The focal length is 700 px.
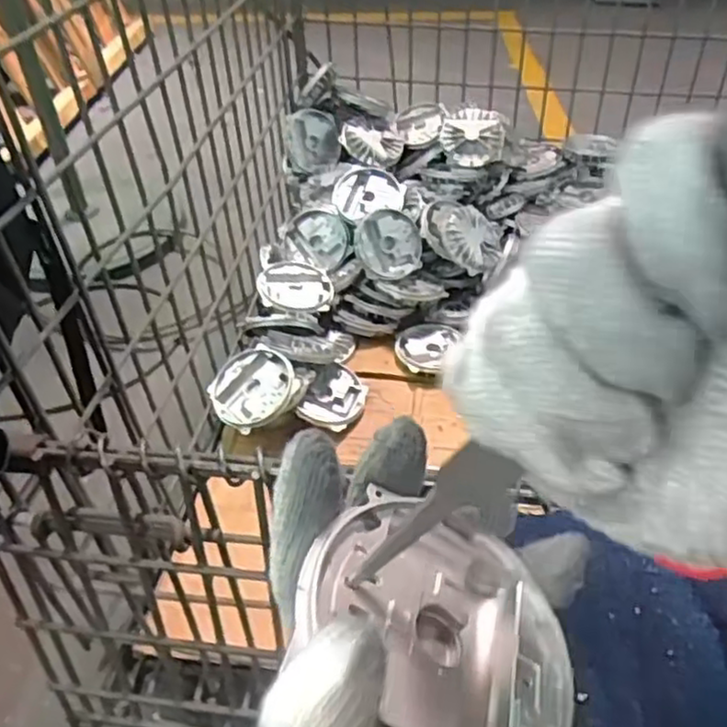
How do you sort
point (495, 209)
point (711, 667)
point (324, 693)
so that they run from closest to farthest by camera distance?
point (324, 693) → point (711, 667) → point (495, 209)

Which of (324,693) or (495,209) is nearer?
(324,693)

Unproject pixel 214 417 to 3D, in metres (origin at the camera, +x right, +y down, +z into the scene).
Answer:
(-0.194, 0.069, 0.933)

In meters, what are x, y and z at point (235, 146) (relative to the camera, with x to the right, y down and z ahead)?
(-0.184, -0.315, 1.001)

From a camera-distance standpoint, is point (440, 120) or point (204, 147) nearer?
point (204, 147)

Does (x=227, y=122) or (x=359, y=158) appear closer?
(x=227, y=122)

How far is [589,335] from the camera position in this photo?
0.17 m

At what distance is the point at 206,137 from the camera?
2.885 ft

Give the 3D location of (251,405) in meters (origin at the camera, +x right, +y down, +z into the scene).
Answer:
(-0.143, 0.053, 0.911)

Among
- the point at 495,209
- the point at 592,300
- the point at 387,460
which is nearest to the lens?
the point at 592,300

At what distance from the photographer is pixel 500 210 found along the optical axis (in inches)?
47.50

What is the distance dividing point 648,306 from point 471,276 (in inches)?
36.95

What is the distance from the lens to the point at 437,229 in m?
1.08

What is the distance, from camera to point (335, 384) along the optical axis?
974 millimetres

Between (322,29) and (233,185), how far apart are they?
480mm

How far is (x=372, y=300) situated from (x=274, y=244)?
0.662 feet

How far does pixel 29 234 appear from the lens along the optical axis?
1.867 feet

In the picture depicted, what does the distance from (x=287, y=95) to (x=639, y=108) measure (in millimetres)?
657

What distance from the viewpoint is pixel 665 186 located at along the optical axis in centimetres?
15.2

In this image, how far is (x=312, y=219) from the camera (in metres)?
1.14

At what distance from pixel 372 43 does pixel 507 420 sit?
4.056 ft

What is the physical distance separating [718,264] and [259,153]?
1.07m

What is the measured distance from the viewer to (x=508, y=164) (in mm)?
1218
